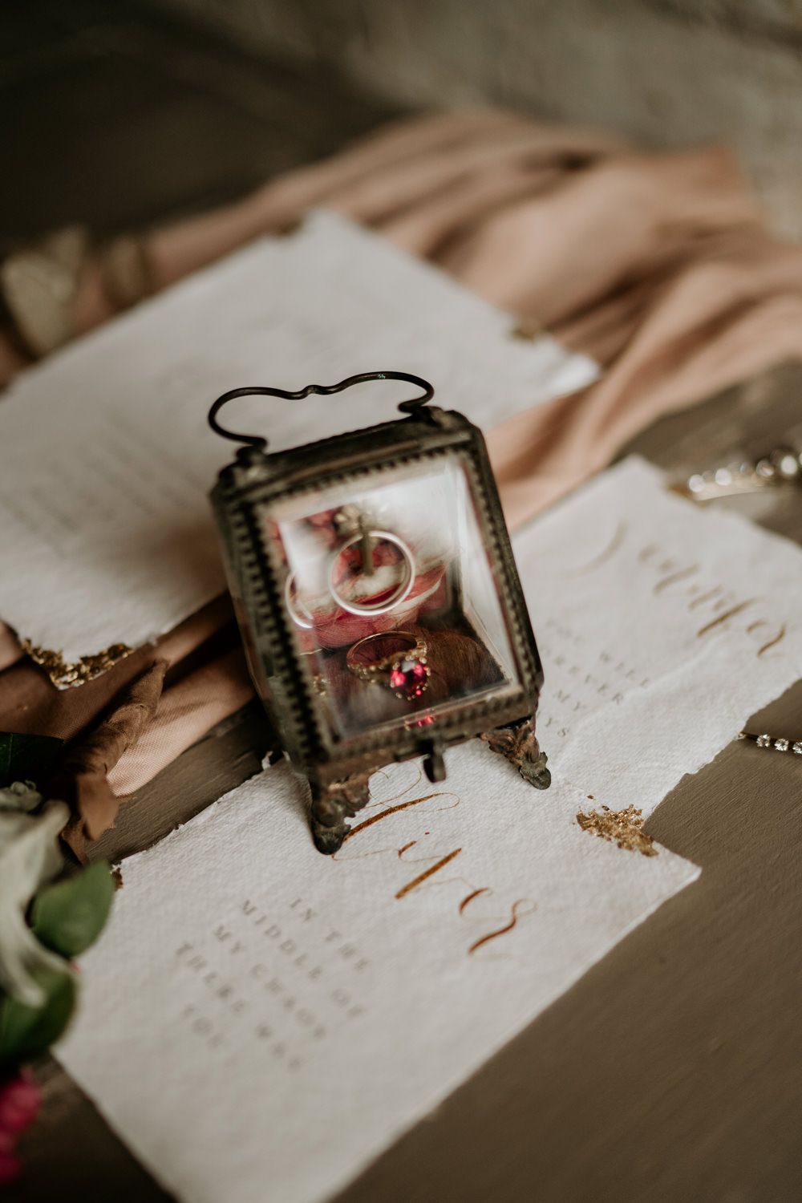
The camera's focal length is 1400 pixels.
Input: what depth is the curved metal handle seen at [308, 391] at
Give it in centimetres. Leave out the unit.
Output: 30.5
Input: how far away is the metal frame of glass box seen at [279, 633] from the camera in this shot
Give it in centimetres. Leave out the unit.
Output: 29.4
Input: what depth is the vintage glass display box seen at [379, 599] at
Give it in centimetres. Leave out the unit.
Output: 32.0
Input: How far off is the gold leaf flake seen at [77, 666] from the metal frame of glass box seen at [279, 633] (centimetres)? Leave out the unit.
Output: 7.9
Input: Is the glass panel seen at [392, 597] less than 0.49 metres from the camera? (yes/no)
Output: Yes.
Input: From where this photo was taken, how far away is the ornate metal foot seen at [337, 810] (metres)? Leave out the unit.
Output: 0.311
